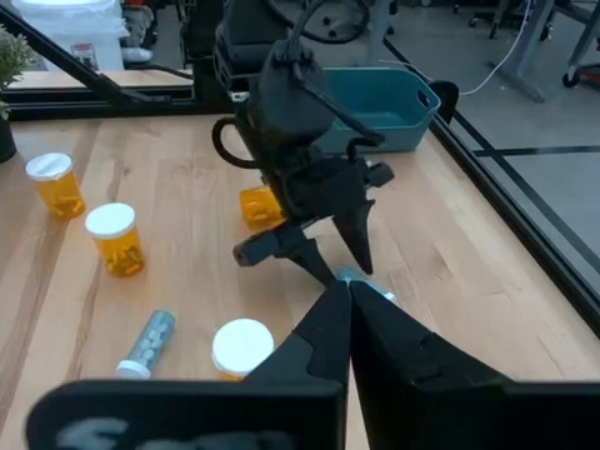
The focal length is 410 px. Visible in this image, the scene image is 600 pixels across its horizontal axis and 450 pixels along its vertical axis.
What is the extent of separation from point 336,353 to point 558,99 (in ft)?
11.310

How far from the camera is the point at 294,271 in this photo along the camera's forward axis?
0.436 meters

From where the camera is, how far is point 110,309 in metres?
0.389

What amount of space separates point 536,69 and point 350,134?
3.412m

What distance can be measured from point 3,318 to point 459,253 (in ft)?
1.557

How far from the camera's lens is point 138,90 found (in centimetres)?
67.4

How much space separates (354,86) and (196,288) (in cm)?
43.4

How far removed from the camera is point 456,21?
155.55 inches

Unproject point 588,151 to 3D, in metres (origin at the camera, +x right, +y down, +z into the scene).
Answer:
(1.694, -0.430, 2.329)

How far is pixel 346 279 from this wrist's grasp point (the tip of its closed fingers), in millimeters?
326

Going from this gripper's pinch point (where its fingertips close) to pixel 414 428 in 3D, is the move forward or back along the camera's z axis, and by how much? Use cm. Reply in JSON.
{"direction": "back", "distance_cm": 5.2}

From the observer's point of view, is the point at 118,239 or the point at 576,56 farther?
the point at 576,56

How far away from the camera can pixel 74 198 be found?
1.544 ft

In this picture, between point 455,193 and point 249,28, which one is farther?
point 455,193

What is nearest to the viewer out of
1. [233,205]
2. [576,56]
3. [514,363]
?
[514,363]

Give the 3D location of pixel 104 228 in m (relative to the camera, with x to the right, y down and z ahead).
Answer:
(-0.182, 0.003, 0.379)

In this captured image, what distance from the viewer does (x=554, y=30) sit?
12.320ft

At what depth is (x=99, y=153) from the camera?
0.575 meters

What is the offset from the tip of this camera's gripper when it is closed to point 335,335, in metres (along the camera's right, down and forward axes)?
(-0.006, 0.001, -0.036)

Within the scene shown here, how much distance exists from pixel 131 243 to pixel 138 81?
1.420 ft

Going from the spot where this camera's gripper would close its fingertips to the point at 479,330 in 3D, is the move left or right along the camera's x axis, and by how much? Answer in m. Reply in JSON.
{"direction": "right", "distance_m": 0.165}

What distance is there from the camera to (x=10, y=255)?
1.407ft

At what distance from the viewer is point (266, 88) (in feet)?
1.008

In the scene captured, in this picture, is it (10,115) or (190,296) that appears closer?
(190,296)

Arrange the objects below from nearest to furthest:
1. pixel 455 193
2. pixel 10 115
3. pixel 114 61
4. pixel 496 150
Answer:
pixel 455 193
pixel 10 115
pixel 114 61
pixel 496 150

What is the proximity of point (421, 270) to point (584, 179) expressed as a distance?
2194 mm

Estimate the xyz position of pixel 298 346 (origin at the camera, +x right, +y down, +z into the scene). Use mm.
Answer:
(0, 21, 68)
